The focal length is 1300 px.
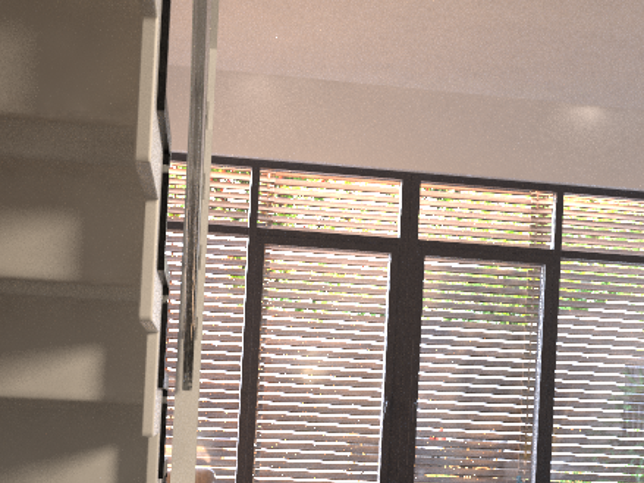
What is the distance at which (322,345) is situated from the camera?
9.58 meters

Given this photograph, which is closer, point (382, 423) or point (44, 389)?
point (44, 389)

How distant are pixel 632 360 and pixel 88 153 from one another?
8.46 metres

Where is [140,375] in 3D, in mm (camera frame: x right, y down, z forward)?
(-300, 222, 2175)

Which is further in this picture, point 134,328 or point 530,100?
point 530,100

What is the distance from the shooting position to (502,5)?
24.1ft

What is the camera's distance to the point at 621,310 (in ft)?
32.2

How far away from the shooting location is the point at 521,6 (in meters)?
7.36

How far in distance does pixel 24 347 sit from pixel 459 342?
7690mm

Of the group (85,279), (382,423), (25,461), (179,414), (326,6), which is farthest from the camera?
(382,423)

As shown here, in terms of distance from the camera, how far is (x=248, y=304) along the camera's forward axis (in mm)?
9497

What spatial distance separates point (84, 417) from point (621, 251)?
7923 millimetres

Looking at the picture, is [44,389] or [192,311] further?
[192,311]

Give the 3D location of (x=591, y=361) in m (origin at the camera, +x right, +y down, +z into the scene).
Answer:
(2.06, 0.91, 9.75)

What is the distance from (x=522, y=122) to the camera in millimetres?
9744

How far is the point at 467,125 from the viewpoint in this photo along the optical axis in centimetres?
970

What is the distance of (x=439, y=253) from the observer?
9.66m

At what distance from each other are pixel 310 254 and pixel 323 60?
5.06 ft

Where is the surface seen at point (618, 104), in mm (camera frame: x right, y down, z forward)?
(2135, -984, 9382)

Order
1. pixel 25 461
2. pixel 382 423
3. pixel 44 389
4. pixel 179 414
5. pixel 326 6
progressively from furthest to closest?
pixel 382 423 > pixel 326 6 > pixel 179 414 > pixel 25 461 > pixel 44 389

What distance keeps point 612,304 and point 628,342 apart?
0.32m

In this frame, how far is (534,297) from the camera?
9774 millimetres

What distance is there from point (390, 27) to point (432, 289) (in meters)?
2.44
